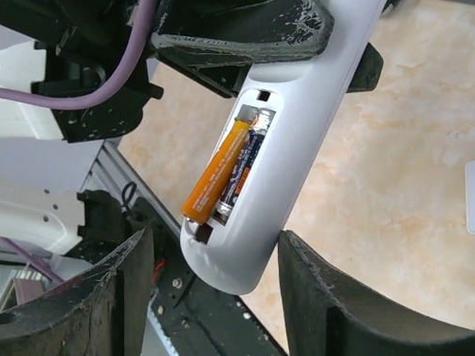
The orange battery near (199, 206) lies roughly 1.3 cm from the fingertips.
